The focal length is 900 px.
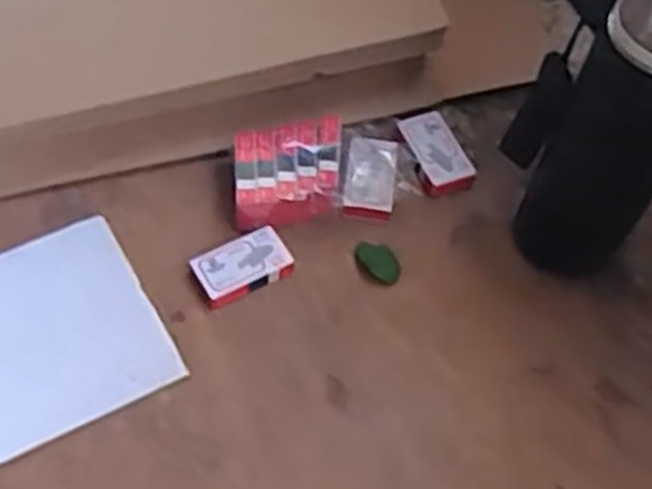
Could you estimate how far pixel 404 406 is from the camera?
616mm

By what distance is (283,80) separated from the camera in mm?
694

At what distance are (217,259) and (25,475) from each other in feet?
0.657

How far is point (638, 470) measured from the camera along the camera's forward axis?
23.87 inches

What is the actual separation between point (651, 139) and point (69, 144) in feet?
1.452

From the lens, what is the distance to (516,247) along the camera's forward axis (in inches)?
27.20

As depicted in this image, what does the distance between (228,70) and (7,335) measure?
256mm

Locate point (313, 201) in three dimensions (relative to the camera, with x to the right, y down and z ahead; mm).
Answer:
(-9, -32, 662)

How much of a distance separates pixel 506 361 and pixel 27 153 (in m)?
0.379

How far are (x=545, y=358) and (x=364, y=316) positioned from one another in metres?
0.128

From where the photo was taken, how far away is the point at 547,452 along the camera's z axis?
0.608m

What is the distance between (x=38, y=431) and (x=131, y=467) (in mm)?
68

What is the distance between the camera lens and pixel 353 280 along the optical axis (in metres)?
0.664

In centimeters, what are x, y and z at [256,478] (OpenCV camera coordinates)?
(-4.5, 15.1, 57.5)

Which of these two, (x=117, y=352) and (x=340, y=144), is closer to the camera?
(x=117, y=352)

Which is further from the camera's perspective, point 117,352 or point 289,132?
point 289,132

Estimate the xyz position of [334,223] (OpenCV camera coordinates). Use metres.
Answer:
(0.006, -0.016, 0.681)

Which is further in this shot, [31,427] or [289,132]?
[289,132]

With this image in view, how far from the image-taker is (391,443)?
60.1 centimetres

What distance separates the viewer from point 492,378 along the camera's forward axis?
0.631m

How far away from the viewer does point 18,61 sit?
676 millimetres
